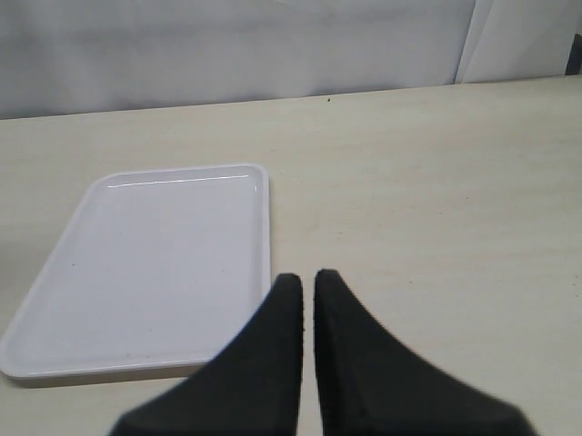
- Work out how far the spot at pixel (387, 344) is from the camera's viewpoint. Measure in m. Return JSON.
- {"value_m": 0.078}
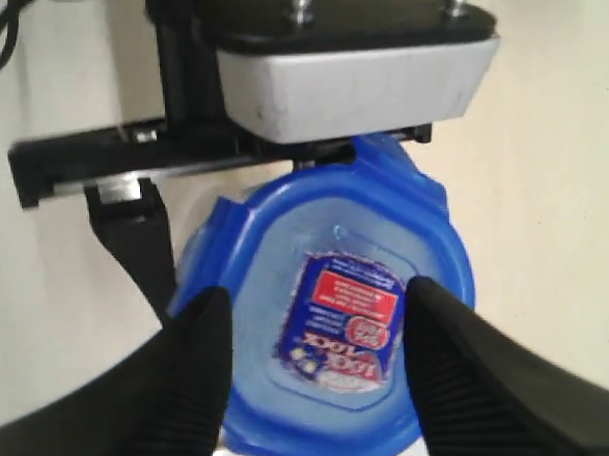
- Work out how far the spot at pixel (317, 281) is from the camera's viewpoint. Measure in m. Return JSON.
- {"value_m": 0.152}
